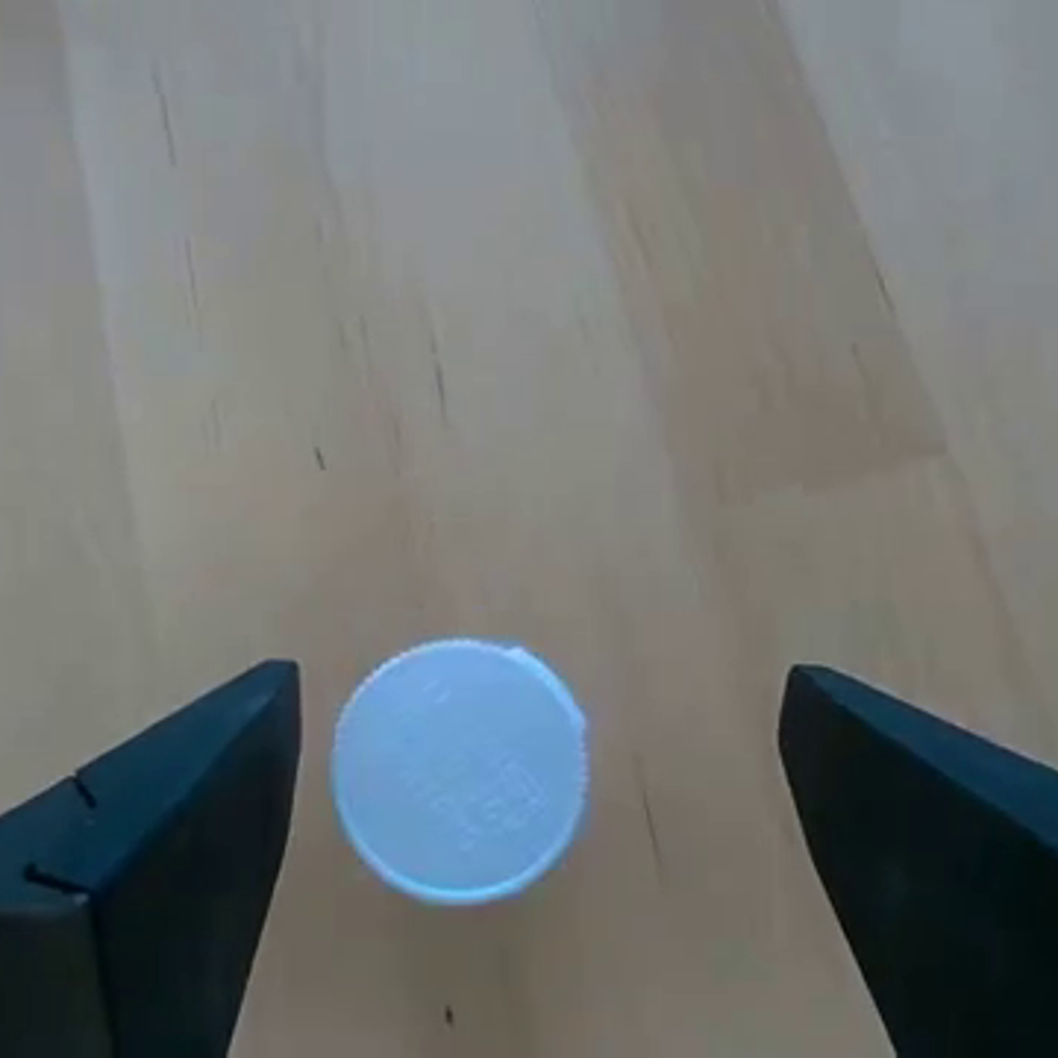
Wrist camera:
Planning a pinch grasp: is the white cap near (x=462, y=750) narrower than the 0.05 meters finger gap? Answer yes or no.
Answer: yes
